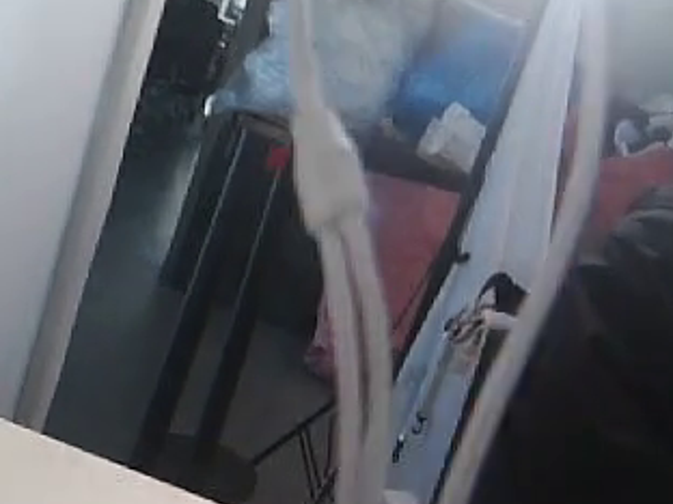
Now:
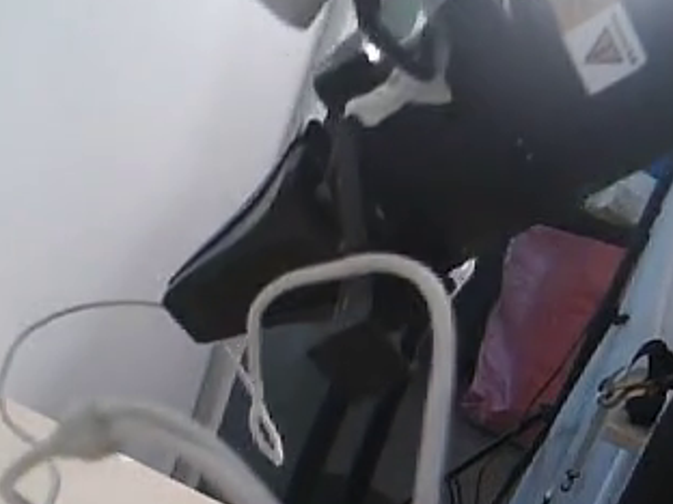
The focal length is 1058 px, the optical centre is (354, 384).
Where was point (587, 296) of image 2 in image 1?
[426, 242]
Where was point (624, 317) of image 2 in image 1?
[465, 256]
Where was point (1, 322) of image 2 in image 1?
out of view
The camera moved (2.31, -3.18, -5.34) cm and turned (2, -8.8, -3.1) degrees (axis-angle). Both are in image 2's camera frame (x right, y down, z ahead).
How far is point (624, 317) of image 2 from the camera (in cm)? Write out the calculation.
Match in image 1: (465, 256)
Lens distortion: small
Corrected for the turn = (465, 256) rotated by (-2, 8.8, 3.1) degrees = (639, 301)
Shift in y = 301 − 317 = -16 px
Pixels from centre = 301 − 384 = -83 px
Depth = (focal length × move down − pixels from centre × move ahead) ÷ shift = (1058 × (-3.18) − (-83) × (-5.34)) ÷ (-16) = (-3364.44 − 443.22) ÷ (-16) = -3807.66 ÷ (-16) = 238.0 cm
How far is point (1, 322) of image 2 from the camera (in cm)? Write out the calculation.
Match in image 1: out of view, so can't triangulate
Depth ≈ 99.0 cm
